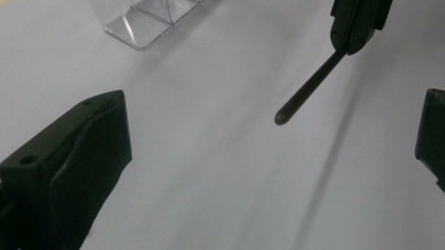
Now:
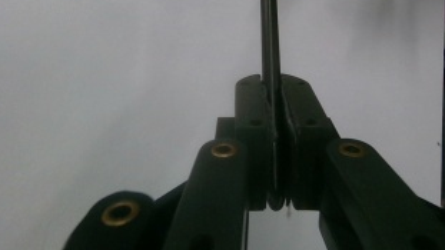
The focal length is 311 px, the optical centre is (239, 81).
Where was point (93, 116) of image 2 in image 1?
[185, 202]
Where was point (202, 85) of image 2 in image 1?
[270, 166]
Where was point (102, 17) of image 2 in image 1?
[186, 110]
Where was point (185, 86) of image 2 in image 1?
[256, 169]
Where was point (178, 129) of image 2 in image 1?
[251, 211]
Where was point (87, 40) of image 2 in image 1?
[177, 133]
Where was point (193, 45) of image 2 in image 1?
[261, 127]
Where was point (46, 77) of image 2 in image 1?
[149, 170]
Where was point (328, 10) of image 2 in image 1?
[391, 71]
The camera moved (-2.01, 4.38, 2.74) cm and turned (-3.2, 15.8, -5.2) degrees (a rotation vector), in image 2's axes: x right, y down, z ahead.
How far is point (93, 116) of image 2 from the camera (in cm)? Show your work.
Match in image 1: (185, 202)
Lens distortion: small
Corrected for the turn = (185, 202) rotated by (3.2, -15.8, 5.2) degrees = (81, 183)
Parallax in y = 183 - 116 = 67 px
Pixels from centre = 183 - 81 = 102 px
Depth = (focal length * move down - pixels from centre * move ahead) / parallax = (311 * 4.38 - 102 * 2.74) / 67 = (1362.18 - 279.48) / 67 = 1082.7 / 67 = 16.2 cm
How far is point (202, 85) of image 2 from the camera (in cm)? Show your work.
Match in image 1: (270, 166)
Lens distortion: small
Corrected for the turn = (270, 166) rotated by (3.2, -15.8, 5.2) degrees = (177, 147)
Parallax in y = 147 - 85 = 62 px
Pixels from centre = 147 - 81 = 66 px
Depth = (focal length * move down - pixels from centre * move ahead) / parallax = (311 * 4.38 - 66 * 2.74) / 62 = (1362.18 - 180.84) / 62 = 1181.34 / 62 = 19.1 cm
